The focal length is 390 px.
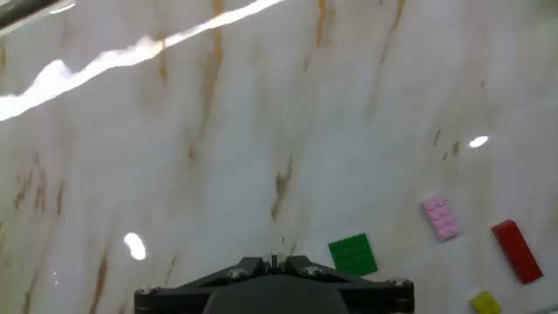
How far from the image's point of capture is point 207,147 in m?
0.337

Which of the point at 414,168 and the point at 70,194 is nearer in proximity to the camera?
the point at 414,168

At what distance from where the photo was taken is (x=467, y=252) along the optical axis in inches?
12.61

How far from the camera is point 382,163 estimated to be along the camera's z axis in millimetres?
325

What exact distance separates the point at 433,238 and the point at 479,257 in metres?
0.039

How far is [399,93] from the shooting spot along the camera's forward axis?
323 millimetres

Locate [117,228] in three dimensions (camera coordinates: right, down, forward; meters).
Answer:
(-0.143, 0.066, 0.344)

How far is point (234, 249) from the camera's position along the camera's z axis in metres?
0.336

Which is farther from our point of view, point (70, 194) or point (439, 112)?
point (70, 194)

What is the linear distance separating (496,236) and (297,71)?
0.208 metres

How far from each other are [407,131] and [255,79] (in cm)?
13.3

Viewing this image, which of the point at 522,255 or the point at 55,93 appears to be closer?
the point at 522,255

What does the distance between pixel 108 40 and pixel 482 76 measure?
31.3cm

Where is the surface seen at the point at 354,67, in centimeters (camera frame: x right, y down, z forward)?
(6.0, -7.1, 32.5)

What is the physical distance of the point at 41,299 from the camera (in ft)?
1.152

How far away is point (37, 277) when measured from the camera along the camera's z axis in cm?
35.1

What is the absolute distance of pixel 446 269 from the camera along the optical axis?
0.322 m

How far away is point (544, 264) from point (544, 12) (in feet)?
0.658

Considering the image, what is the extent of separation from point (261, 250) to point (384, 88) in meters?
0.170

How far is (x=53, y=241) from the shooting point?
0.349 meters

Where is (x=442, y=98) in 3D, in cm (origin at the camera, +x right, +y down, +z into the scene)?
(13.0, -4.5, 32.0)
